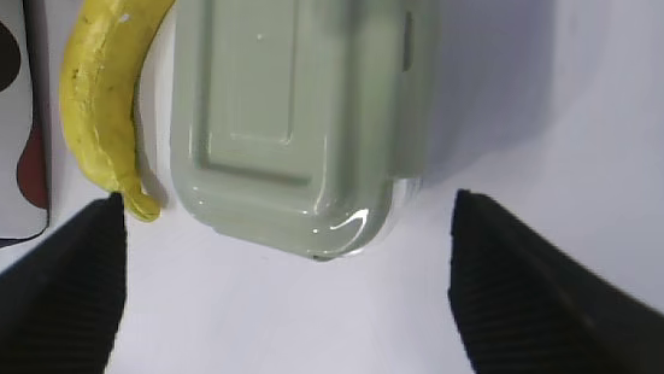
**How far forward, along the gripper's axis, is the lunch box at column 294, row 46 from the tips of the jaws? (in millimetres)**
86

